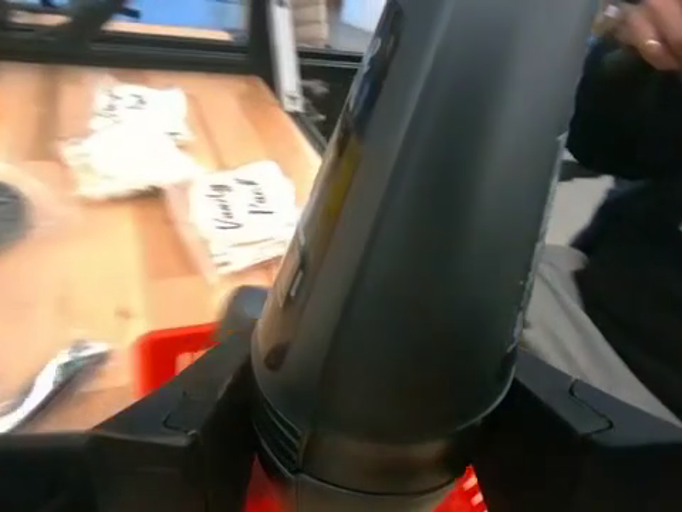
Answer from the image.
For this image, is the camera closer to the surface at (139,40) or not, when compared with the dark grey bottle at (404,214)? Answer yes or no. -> no
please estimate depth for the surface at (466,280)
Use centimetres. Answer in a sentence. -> The surface at (466,280) appears at a camera distance of 6.4 centimetres.
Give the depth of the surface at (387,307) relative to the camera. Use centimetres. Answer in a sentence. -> Measured from the camera, the surface at (387,307) is 6.4 centimetres away.
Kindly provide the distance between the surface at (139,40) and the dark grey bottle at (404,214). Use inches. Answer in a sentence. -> A string stretched from the surface at (139,40) to the dark grey bottle at (404,214) would measure 24.1 inches.
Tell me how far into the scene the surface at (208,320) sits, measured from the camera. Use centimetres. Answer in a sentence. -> The surface at (208,320) appears at a camera distance of 27.2 centimetres.
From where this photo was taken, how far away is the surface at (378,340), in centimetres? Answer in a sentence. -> The estimated depth of the surface at (378,340) from the camera is 6.4 centimetres.
